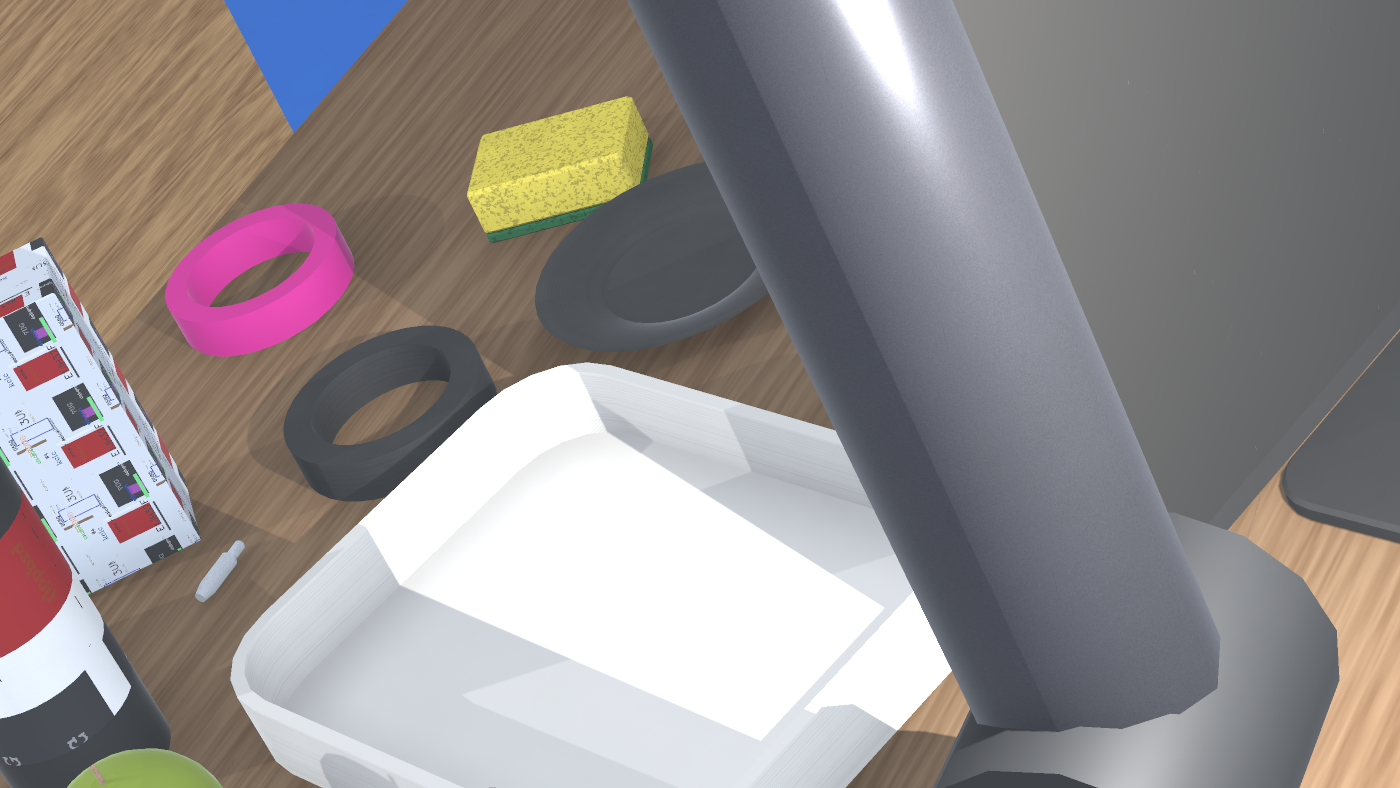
estimated 3D distance, point (871,535) to the plug seen at (219,572):
0.35 m
Euclidean the sponge seen at (558,168)–the tray seen at (600,607):
0.33 m
point-to-point distance point (53,731)–point (300,742):
0.12 m
camera distance point (557,150) minus the tray seen at (600,607):
0.27 m
est. distance point (395,514) to point (670,195):
0.27 m
the sponge seen at (558,168) observed depth:
1.78 m
